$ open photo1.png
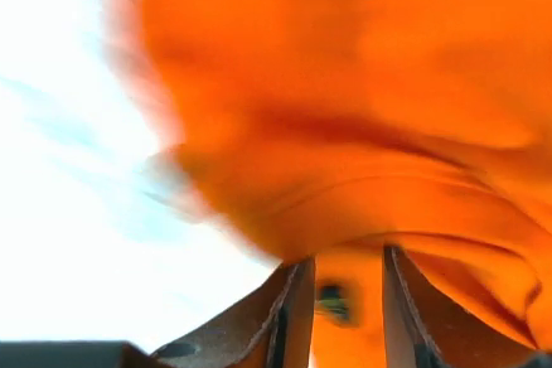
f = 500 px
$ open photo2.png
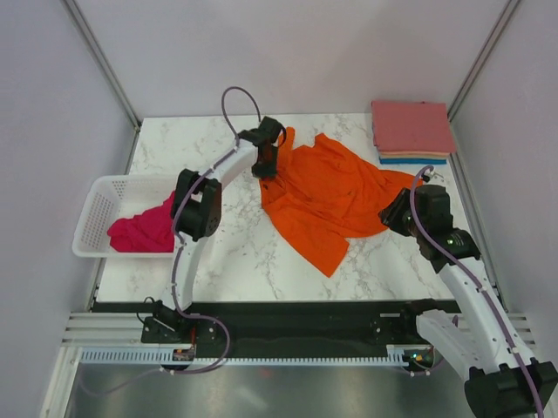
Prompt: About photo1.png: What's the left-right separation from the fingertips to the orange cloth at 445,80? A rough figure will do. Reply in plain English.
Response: Seen from the wrist camera, the orange cloth at 445,80 is offset from the fingertips by 1 in to the right.

